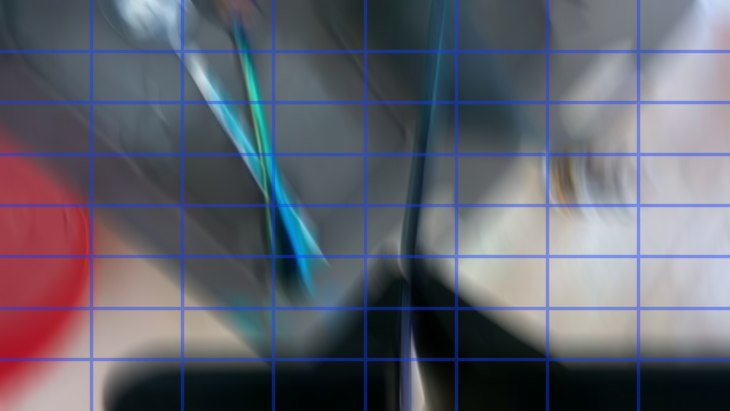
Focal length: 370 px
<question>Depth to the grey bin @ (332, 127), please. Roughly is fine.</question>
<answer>207 mm</answer>
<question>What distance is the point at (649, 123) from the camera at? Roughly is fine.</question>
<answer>317 mm</answer>
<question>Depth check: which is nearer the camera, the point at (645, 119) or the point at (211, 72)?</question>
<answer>the point at (211, 72)</answer>
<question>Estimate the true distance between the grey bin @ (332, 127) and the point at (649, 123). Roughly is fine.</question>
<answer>288 mm</answer>
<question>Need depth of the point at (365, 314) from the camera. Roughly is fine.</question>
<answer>72 mm</answer>
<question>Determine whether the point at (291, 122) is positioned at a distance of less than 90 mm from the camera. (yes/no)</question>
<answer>no</answer>
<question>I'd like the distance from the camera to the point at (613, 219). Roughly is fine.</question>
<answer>314 mm</answer>
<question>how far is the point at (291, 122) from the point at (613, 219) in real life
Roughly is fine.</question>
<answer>282 mm</answer>
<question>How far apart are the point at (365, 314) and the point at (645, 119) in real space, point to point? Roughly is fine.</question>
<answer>354 mm</answer>
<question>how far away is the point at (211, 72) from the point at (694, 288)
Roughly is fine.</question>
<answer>484 mm</answer>
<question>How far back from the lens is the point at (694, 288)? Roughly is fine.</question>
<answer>380 mm</answer>
